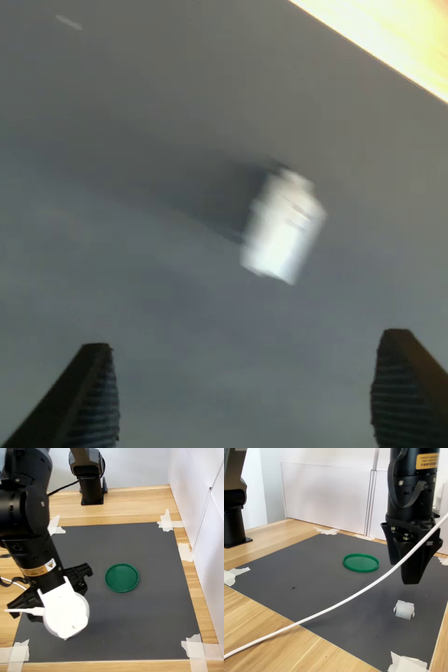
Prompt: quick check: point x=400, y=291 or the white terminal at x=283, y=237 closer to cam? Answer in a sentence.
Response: Of point x=400, y=291 and the white terminal at x=283, y=237, the camera is closer to the white terminal at x=283, y=237.

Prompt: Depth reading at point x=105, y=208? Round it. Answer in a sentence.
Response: The distance between the lens and point x=105, y=208 is 7 inches.

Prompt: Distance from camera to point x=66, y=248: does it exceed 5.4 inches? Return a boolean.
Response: True

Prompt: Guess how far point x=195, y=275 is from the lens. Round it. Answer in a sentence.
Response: From where the picture was taken, point x=195, y=275 is about 7 inches away.

